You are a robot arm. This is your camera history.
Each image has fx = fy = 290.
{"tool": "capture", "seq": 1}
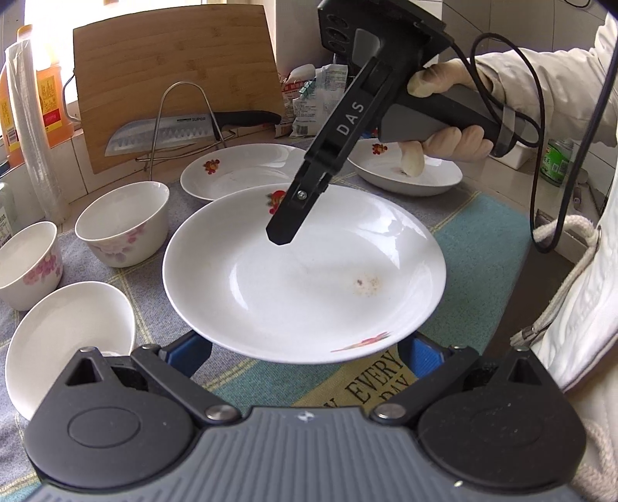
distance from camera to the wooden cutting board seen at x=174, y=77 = 346 millimetres.
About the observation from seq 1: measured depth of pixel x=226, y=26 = 364 millimetres.
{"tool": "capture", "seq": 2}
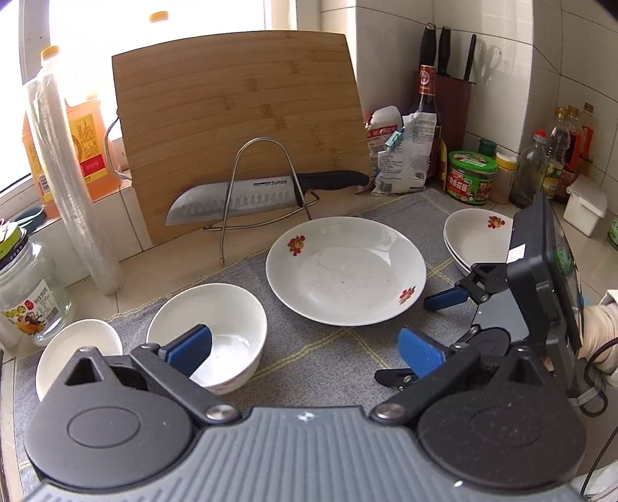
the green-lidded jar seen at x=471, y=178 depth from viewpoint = 449 millimetres.
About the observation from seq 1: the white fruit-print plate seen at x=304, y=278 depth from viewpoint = 188 millimetres.
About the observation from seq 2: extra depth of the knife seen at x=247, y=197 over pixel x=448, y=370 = 277 millimetres.
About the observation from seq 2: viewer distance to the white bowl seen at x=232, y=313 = 269 millimetres.
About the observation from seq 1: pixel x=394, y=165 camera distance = 443 millimetres.
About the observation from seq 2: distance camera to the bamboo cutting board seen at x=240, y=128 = 331 millimetres.
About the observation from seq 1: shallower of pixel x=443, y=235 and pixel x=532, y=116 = Pixel x=532, y=116.
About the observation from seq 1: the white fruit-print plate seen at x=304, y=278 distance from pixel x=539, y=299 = 253 millimetres.
